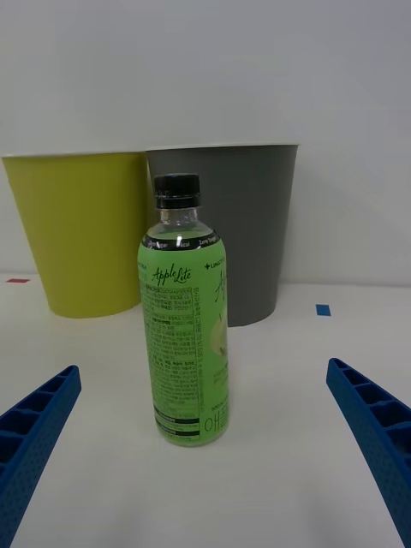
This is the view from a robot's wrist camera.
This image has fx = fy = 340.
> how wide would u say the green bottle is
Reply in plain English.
The green bottle is roughly 59 millimeters across.
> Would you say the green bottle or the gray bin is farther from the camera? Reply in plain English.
Looking at the green bottle and the gray bin, the one further back is the gray bin.
